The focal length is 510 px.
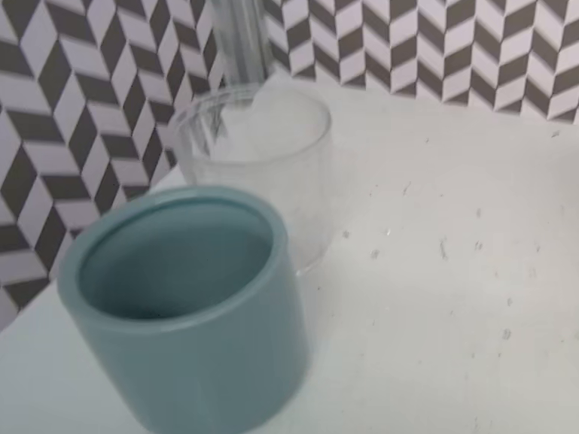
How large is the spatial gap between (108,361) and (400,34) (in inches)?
13.98

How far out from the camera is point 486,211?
0.32 meters

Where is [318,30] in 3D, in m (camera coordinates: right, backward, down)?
(0.033, -0.487, -0.162)

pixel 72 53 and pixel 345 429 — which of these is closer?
pixel 345 429

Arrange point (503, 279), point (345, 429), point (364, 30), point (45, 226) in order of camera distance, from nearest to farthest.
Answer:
point (345, 429) < point (503, 279) < point (45, 226) < point (364, 30)

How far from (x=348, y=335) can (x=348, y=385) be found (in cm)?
2.8

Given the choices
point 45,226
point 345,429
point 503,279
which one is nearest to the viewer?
point 345,429

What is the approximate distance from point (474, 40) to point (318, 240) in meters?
0.25

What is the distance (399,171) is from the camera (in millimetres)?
373

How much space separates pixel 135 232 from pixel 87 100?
15.9cm

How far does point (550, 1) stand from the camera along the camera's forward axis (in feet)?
1.25

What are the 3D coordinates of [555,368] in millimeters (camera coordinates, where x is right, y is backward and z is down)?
(131, -225, 72)

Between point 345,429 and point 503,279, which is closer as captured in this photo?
point 345,429

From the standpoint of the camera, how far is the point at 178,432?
0.757 feet

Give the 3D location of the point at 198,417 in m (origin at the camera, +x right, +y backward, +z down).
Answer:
(-0.033, -0.224, 0.077)

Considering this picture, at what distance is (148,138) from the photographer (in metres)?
0.45

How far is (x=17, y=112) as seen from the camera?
0.35m

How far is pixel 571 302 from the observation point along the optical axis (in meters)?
0.25

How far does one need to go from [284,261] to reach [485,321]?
0.377 ft

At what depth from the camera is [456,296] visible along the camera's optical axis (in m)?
0.27

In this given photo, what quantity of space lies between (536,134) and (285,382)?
0.29 metres

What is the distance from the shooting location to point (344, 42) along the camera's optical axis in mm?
483

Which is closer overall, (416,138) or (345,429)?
(345,429)
